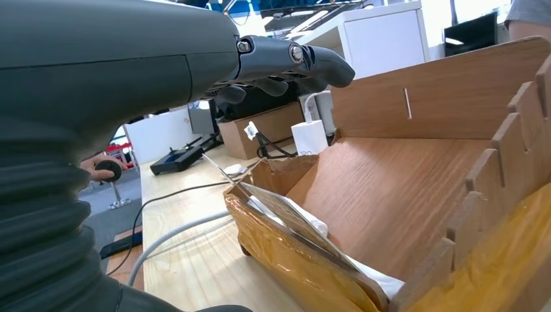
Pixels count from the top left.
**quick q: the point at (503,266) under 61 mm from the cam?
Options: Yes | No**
No

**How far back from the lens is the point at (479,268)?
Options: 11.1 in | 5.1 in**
5.1 in

